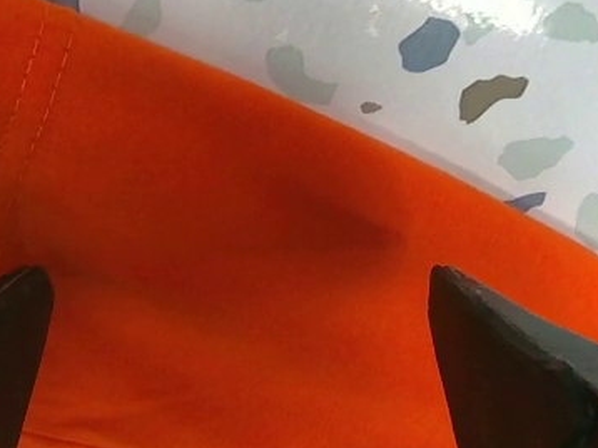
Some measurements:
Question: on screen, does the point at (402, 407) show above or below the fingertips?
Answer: below

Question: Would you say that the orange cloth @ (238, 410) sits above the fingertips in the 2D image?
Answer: no

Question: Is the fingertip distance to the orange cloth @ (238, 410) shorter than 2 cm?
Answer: no

